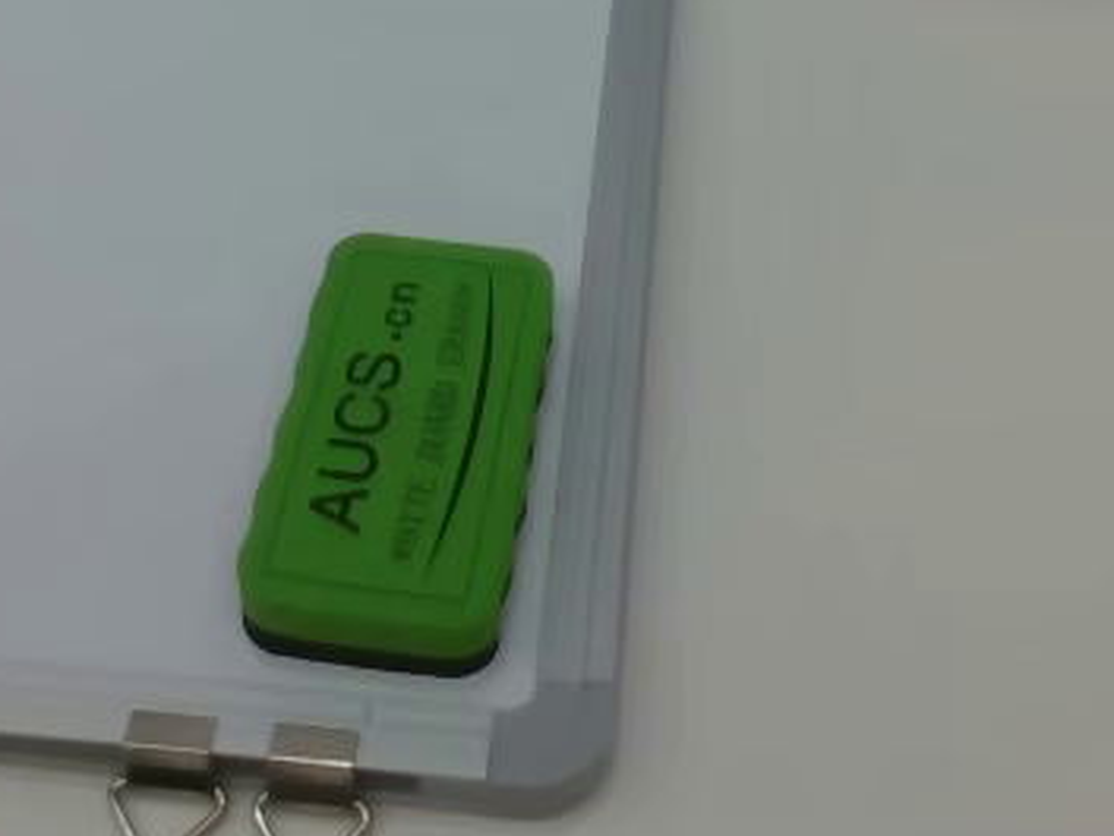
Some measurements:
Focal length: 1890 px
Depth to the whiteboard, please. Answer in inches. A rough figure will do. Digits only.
20
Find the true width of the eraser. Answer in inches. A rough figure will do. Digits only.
2
